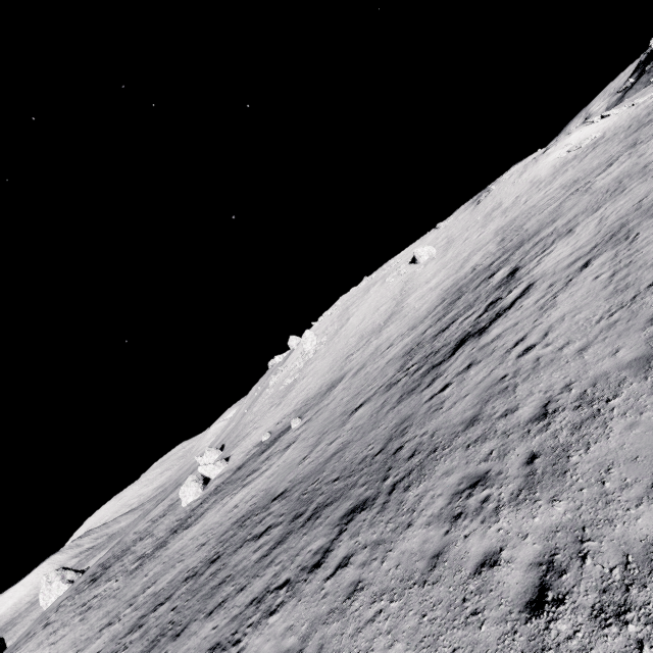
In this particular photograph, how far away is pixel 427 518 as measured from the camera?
7461 mm

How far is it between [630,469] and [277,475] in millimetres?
18350

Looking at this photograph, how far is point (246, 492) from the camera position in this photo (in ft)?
73.6

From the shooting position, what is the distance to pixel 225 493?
27.2 m

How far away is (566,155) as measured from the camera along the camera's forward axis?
137 ft

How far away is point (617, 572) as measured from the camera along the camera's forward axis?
13.6 feet

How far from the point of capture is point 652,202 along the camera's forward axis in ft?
45.6

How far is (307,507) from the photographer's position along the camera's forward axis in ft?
42.0

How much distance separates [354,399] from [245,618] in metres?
14.2

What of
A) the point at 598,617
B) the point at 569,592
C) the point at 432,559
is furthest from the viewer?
the point at 432,559

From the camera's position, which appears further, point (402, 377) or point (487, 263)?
point (487, 263)

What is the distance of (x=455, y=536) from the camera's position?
21.2ft

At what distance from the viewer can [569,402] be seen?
24.1 feet

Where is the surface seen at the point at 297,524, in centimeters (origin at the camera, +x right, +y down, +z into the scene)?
(-108, 737, 1212)

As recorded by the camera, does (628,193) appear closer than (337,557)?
No

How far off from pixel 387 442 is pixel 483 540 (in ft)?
21.9

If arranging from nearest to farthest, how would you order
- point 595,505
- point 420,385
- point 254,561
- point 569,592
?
point 569,592 < point 595,505 < point 254,561 < point 420,385

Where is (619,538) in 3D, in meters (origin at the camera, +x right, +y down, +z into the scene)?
(4.00, 2.89, 4.46)

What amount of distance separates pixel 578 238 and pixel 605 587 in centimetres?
1773

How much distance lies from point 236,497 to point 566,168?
47.3 meters

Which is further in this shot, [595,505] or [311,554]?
[311,554]

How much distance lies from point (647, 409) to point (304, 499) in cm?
1185

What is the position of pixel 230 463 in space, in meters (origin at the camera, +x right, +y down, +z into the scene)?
(-11.38, 16.20, 38.53)
